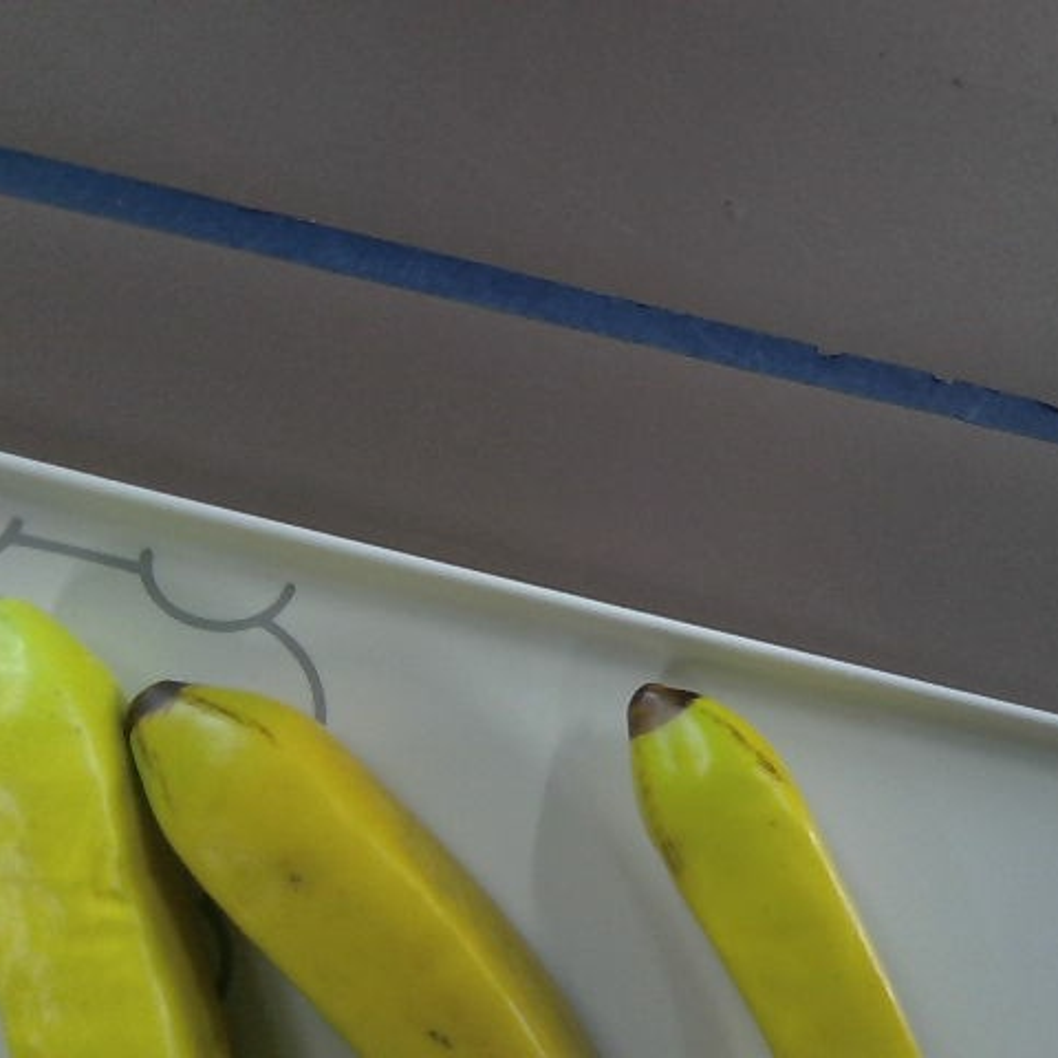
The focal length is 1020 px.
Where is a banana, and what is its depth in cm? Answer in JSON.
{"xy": [728, 821], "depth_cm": 20.2}
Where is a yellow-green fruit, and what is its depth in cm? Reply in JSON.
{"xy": [327, 871], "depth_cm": 18.1}
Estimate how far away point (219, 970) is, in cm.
20.9
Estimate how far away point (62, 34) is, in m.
0.219
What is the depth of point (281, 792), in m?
0.182
